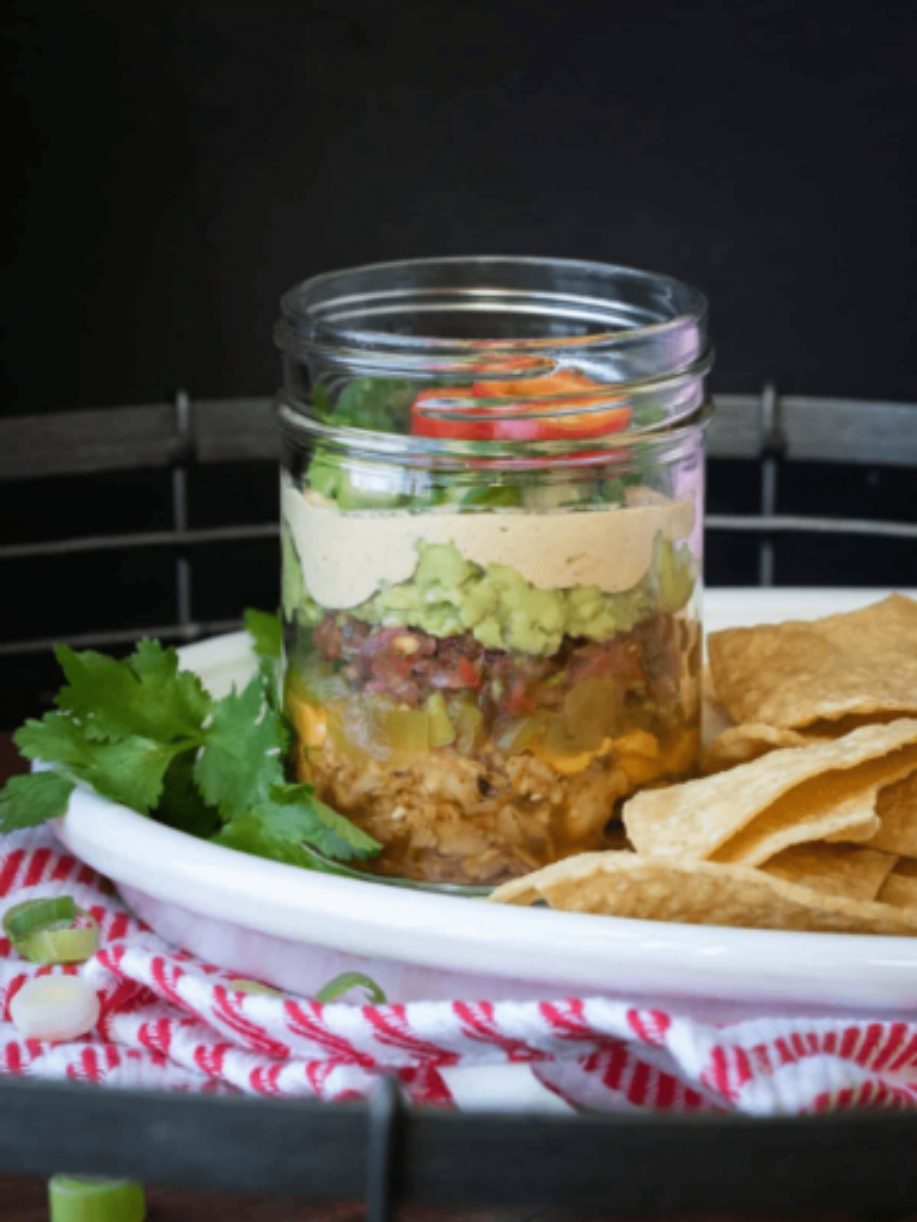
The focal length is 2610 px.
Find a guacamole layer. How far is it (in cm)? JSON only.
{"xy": [508, 602], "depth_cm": 44.2}
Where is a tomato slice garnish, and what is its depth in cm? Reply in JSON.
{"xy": [523, 428], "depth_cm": 44.5}
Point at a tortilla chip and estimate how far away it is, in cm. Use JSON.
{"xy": [834, 869], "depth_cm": 43.6}
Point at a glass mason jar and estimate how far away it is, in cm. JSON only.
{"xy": [490, 553], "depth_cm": 44.0}
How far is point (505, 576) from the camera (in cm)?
44.1
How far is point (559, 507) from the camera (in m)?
0.445
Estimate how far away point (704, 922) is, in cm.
42.4
